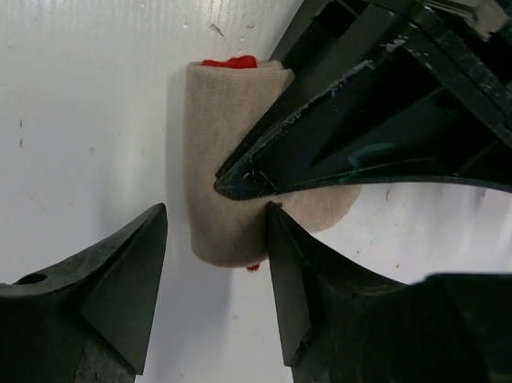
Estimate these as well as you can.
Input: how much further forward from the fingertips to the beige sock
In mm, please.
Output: 17 millimeters
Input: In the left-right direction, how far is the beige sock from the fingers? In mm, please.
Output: 5 millimeters to the right
